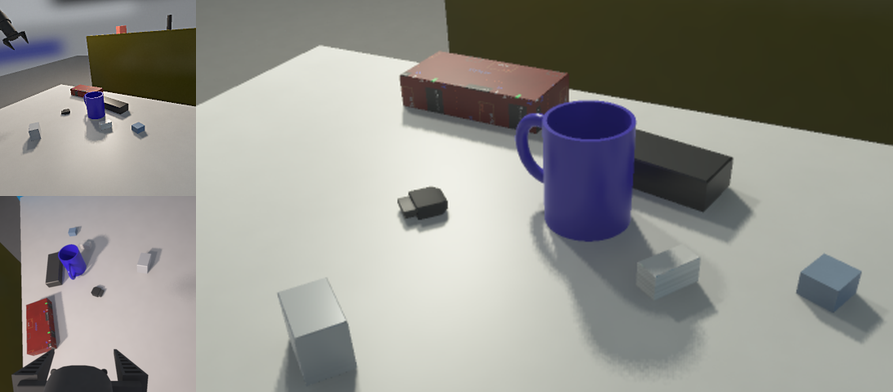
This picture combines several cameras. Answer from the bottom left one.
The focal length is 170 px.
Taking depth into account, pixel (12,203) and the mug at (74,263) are 236 centimeters apart.
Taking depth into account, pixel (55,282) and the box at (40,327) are 15 centimeters apart.
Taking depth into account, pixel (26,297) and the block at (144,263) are 40 centimeters apart.
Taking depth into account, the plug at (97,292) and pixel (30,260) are 33 centimeters apart.
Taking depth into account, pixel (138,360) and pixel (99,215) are 56 centimeters apart.
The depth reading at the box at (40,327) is 46 centimeters.
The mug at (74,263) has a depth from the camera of 50 centimeters.
